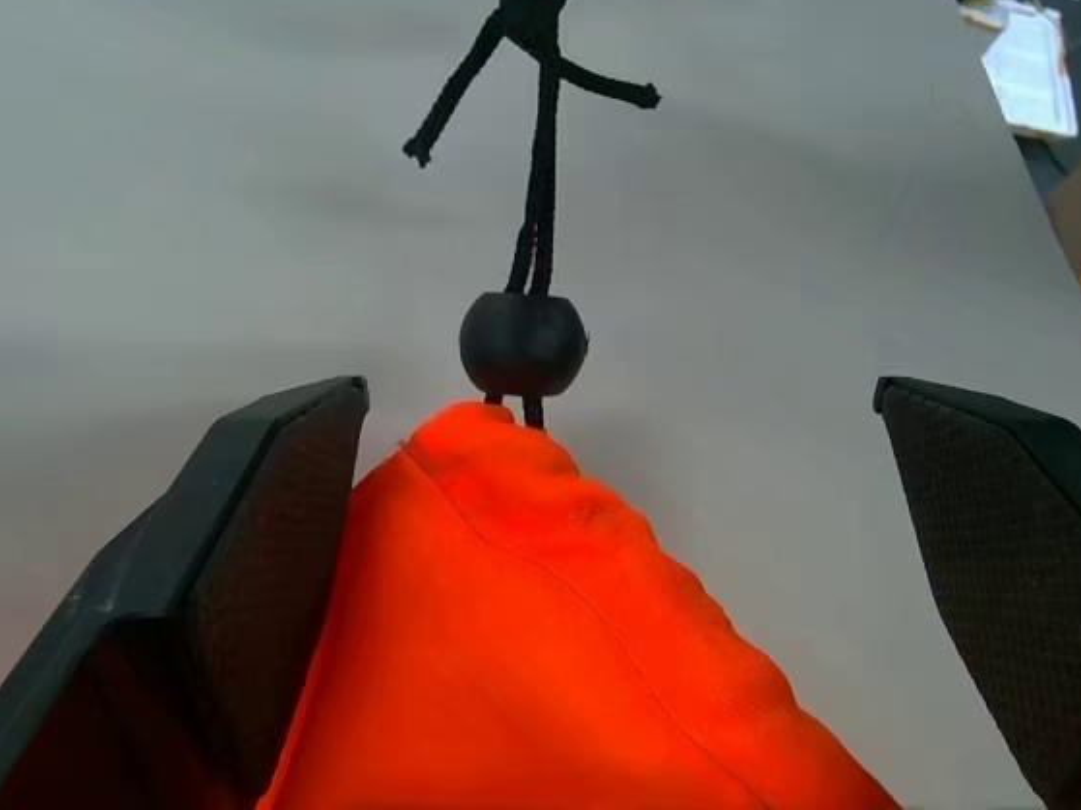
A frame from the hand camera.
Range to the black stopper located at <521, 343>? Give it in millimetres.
101 millimeters.
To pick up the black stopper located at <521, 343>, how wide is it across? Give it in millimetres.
18 millimeters.
